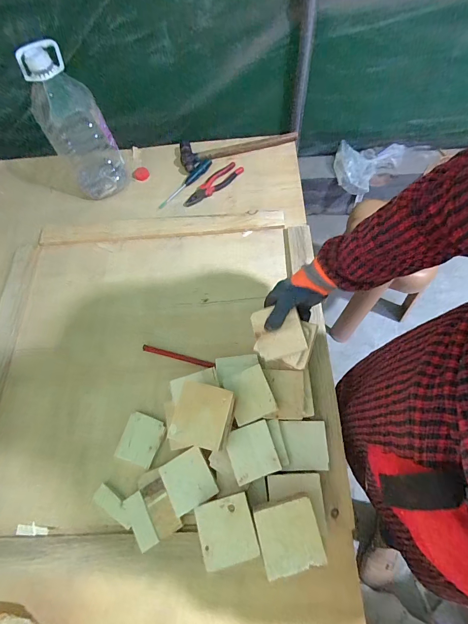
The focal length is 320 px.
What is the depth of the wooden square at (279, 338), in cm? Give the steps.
Edges: (253, 346), (307, 345)
Real span ≈ 9.7 cm
Span in the image = √((307 − 253)² + (346 − 345)²) = 54 px
Depth = focal length × real span / span in the image = 320 × 9.7 / 54 = 57.5 cm
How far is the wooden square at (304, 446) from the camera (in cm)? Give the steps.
Edges: (304, 420), (304, 471)
Real span ≈ 9.2 cm
Span in the image = 471 − 420 = 51 px
Depth = focal length × real span / span in the image = 320 × 9.2 / 51 = 57.7 cm
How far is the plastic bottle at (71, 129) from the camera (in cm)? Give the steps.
Edges: (24, 45), (116, 194)
Real span ≈ 41.4 cm
Span in the image = √((116 − 24)² + (194 − 45)²) = 175 px
Depth = focal length × real span / span in the image = 320 × 41.4 / 175 = 75.7 cm
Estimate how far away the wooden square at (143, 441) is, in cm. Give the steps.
Edges: (151, 416), (131, 465)
Real span ≈ 10.1 cm
Span in the image = √((151 − 131)² + (465 − 416)²) = 53 px
Depth = focal length × real span / span in the image = 320 × 10.1 / 53 = 61.0 cm
